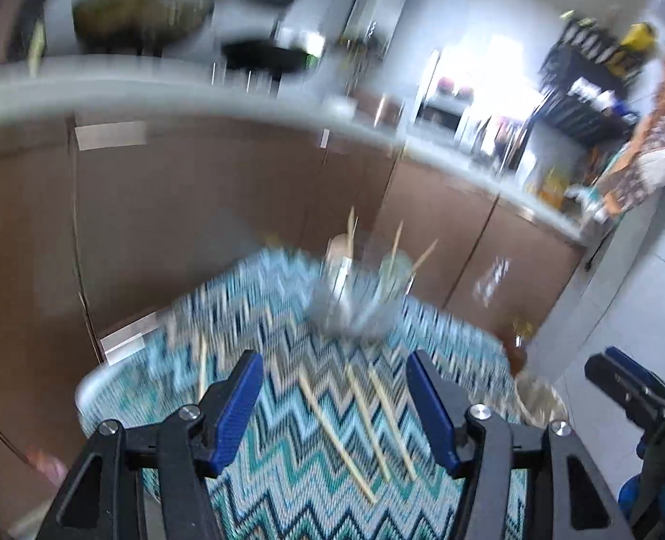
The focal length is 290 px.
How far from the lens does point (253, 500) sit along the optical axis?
0.704 ft

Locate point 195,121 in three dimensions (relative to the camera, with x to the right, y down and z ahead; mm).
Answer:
(-182, -198, 324)

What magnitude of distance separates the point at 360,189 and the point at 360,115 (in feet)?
2.315

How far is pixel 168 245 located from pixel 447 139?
1562 millimetres

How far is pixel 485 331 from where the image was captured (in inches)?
46.28

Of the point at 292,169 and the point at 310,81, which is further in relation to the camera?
the point at 310,81

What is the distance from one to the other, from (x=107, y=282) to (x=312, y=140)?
1.566ft

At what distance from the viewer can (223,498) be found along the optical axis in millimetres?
206

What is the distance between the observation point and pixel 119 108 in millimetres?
219

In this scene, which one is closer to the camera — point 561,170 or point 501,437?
point 501,437

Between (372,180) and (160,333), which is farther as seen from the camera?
(372,180)

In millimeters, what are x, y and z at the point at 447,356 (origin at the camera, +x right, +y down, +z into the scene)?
(219, 163, 511)

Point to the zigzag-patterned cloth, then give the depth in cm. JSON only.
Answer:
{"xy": [292, 505], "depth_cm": 22.1}

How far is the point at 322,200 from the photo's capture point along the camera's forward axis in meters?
0.764

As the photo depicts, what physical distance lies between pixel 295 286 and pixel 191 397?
12.34 inches

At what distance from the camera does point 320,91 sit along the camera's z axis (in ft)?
4.399

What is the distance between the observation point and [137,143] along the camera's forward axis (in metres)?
0.266

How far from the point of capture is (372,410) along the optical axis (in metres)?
0.361
